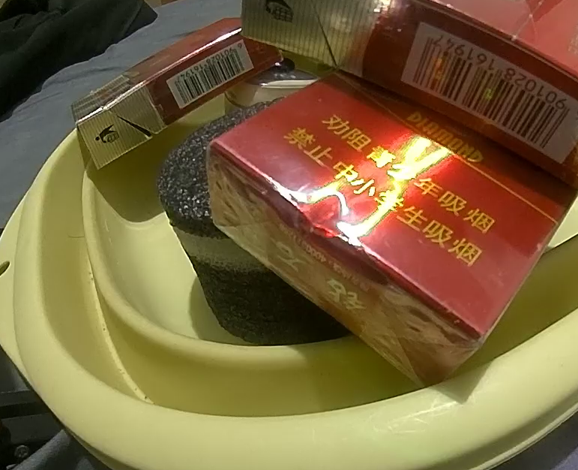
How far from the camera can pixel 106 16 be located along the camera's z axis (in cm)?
54.7

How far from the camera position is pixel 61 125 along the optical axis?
15.65 inches

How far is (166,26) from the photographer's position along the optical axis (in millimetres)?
546

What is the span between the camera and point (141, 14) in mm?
563
